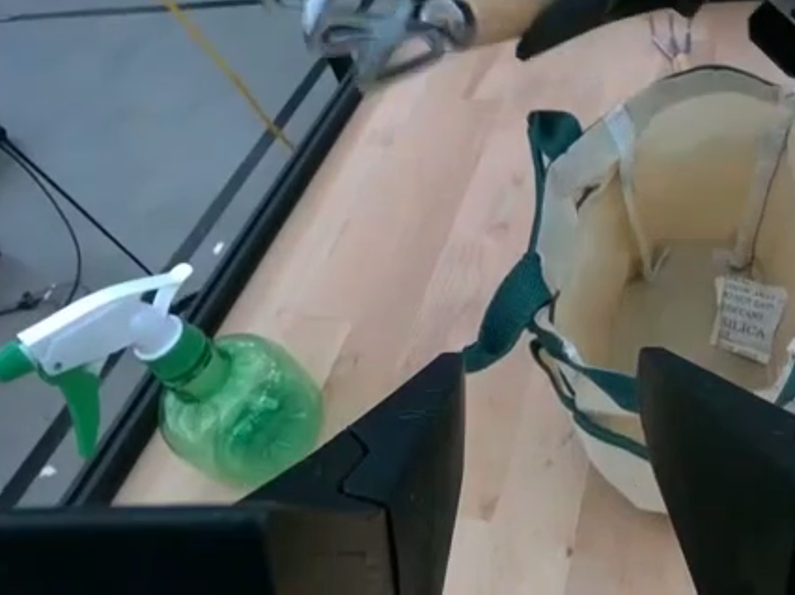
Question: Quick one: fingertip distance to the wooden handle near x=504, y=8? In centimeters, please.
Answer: 12.7cm

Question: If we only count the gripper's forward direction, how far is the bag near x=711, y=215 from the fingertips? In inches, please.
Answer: 10.9in

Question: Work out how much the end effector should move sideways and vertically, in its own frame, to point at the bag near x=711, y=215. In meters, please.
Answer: 0.130m right; 0.046m down

